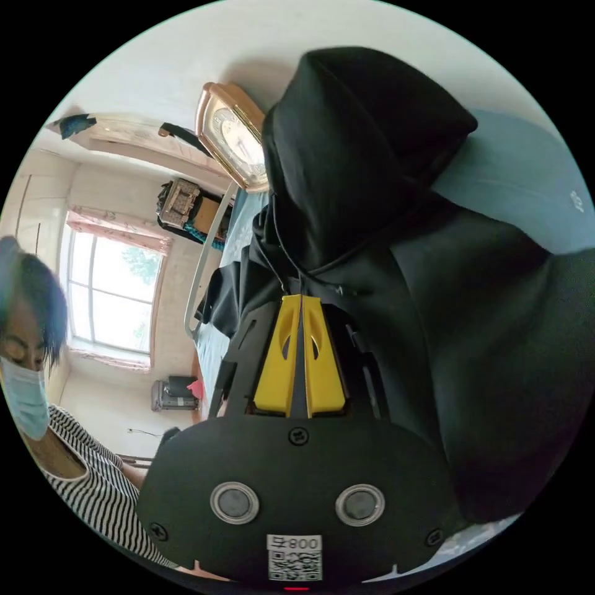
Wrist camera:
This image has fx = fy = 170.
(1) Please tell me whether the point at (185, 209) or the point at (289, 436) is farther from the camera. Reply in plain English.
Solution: Of the pair the point at (185, 209) and the point at (289, 436), the one farther out is the point at (185, 209).
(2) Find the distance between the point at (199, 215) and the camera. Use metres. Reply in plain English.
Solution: Looking through the camera, the point at (199, 215) is about 1.59 metres away.
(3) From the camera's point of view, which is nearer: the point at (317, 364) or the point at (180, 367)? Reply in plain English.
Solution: Of the point at (180, 367) and the point at (317, 364), the one nearer the lens is the point at (317, 364).
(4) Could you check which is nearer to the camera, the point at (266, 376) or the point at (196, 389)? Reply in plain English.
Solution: Comparing how far the point at (266, 376) and the point at (196, 389) are from the camera, the nearer is the point at (266, 376).
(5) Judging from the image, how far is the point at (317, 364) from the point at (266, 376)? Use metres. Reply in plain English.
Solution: The point at (266, 376) lies at a distance from the point at (317, 364) of about 0.02 metres.
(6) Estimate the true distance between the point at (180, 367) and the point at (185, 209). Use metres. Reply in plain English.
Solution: The actual distance between the point at (180, 367) and the point at (185, 209) is close to 2.94 metres.
